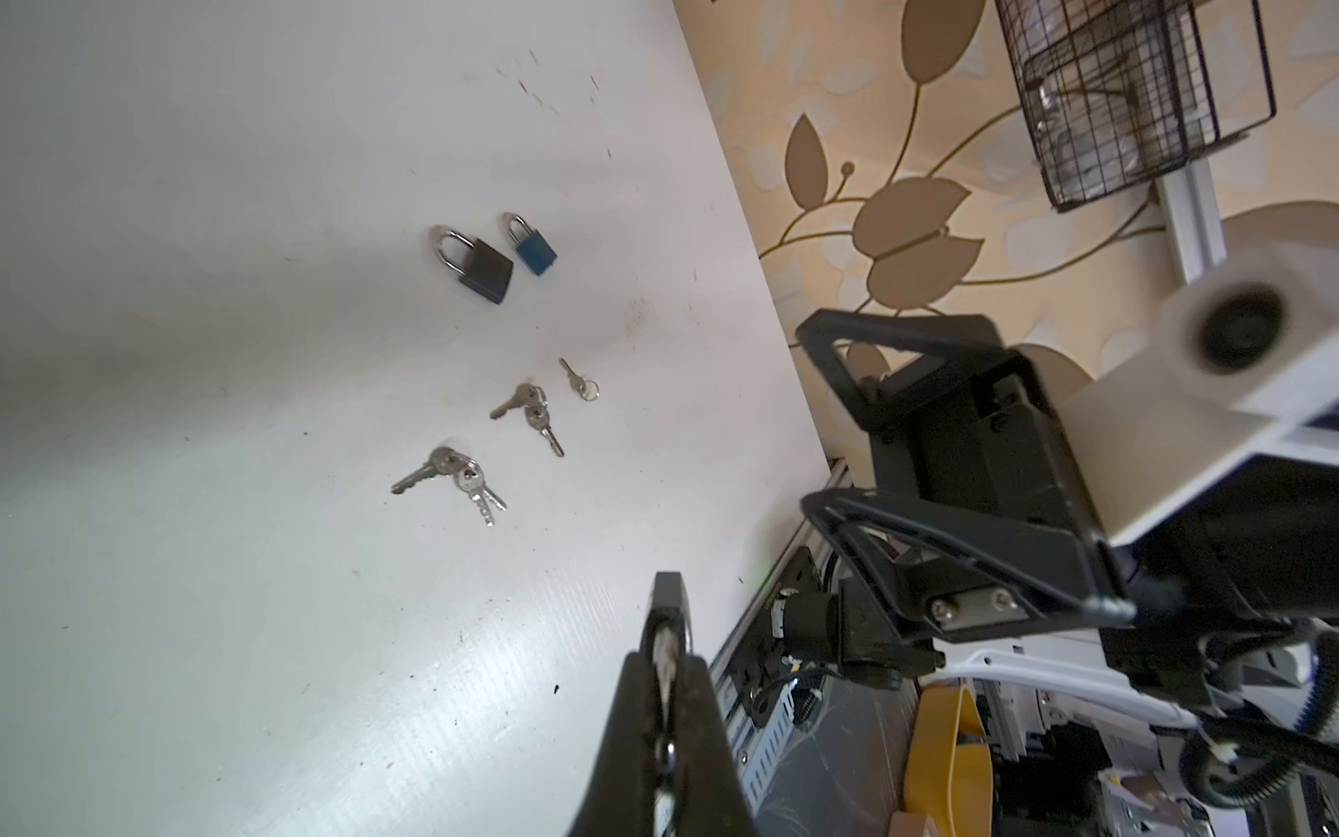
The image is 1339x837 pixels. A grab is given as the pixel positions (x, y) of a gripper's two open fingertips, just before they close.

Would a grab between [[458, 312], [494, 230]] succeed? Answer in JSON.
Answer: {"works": true}

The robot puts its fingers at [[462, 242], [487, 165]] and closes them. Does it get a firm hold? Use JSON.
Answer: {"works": false, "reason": "finger_hits_object"}

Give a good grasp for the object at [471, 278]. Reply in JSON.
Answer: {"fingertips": [[461, 314], [502, 236]]}

